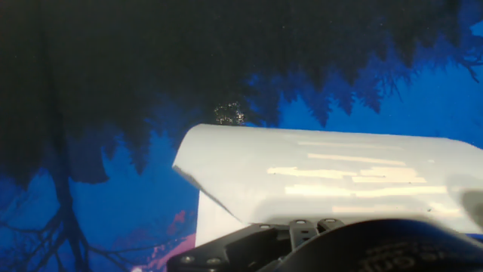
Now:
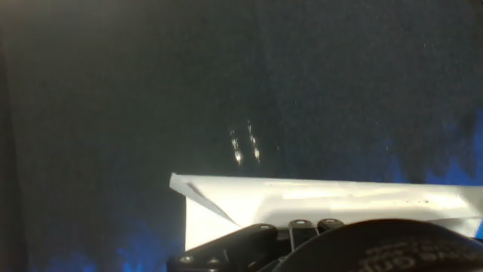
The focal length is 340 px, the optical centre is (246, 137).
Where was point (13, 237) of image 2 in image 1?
[49, 115]
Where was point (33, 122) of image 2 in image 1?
[61, 14]
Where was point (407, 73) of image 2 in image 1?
out of view
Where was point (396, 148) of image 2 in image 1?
[390, 24]
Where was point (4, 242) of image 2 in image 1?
[41, 119]
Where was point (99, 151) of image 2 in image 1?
[123, 37]
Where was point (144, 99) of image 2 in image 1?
out of view
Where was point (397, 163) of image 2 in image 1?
[390, 38]
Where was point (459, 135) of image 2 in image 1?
[445, 11]
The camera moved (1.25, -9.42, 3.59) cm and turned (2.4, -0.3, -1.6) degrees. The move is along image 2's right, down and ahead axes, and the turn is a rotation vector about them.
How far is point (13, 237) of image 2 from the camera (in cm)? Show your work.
Match in image 1: (49, 115)
Lens distortion: small
Corrected for the turn = (49, 115) rotated by (-2.4, 0.3, 1.6) degrees = (52, 124)
Shift in y = 124 - 237 = -113 px
Pixels from centre = 124 - 137 = -13 px
Depth = (focal length * move down - pixels from centre * move ahead) / shift = (340 * (-9.42) - (-13) * 3.59) / (-113) = (-3202.8 - (-46.67)) / (-113) = -3156.13 / (-113) = 27.9 cm
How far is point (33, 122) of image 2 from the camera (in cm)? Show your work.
Match in image 1: (61, 14)
Lens distortion: small
Corrected for the turn = (61, 14) rotated by (-2.4, 0.3, 1.6) degrees = (69, 25)
Shift in y = 25 - 122 = -97 px
Pixels from centre = 25 - 137 = -112 px
Depth = (focal length * move down - pixels from centre * move ahead) / shift = (340 * (-9.42) - (-112) * 3.59) / (-97) = (-3202.8 - (-402.08)) / (-97) = -2800.72 / (-97) = 28.9 cm
